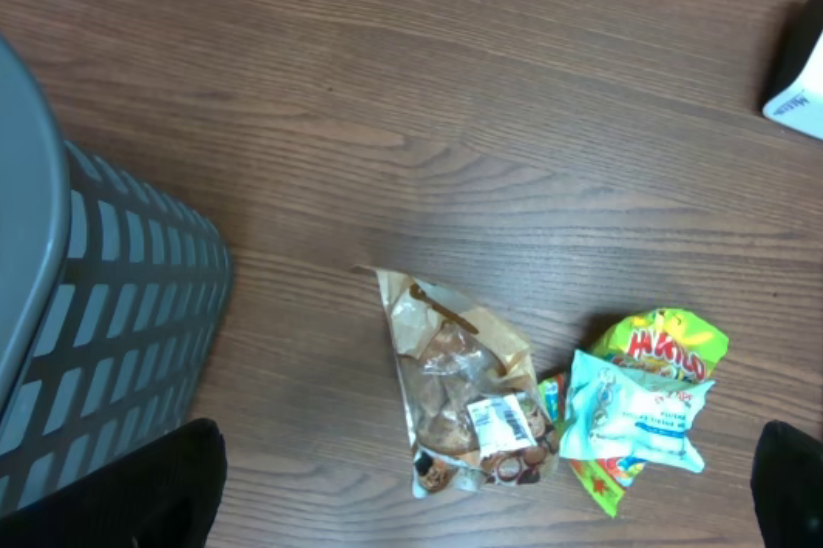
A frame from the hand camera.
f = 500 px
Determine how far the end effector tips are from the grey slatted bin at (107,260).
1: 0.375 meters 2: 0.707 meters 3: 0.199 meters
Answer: 3
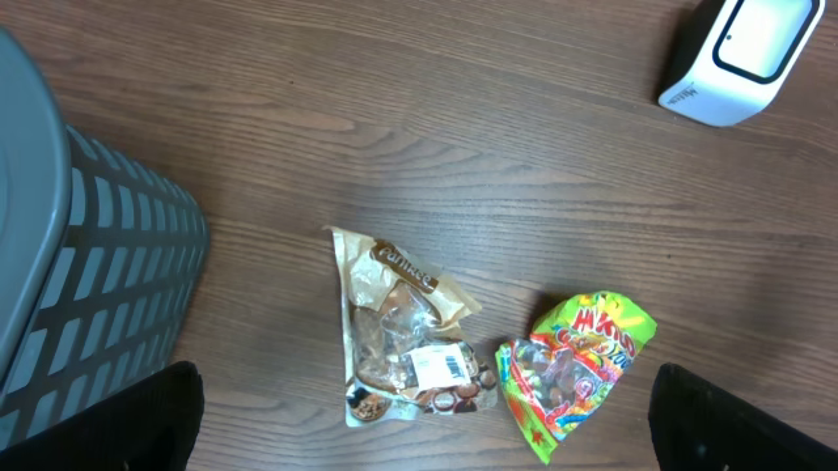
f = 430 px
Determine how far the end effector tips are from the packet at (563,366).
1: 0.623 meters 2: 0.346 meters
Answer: 2
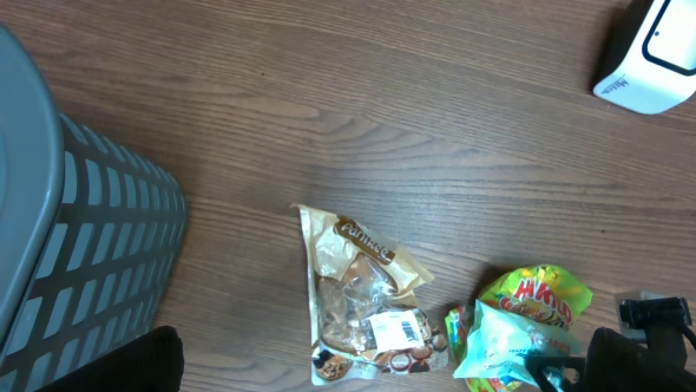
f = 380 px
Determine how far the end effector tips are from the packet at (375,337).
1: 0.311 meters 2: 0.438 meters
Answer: 1
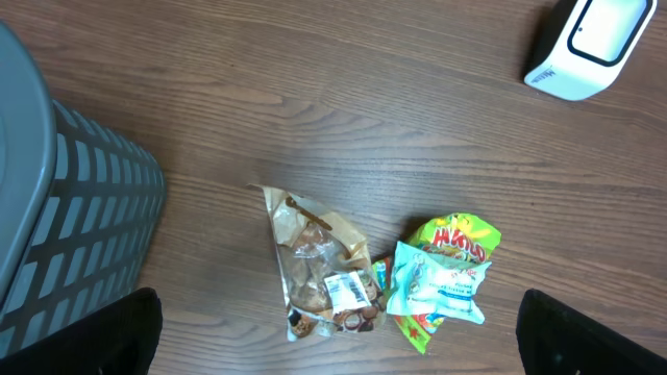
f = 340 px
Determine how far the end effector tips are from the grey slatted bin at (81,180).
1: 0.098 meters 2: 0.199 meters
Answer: 2
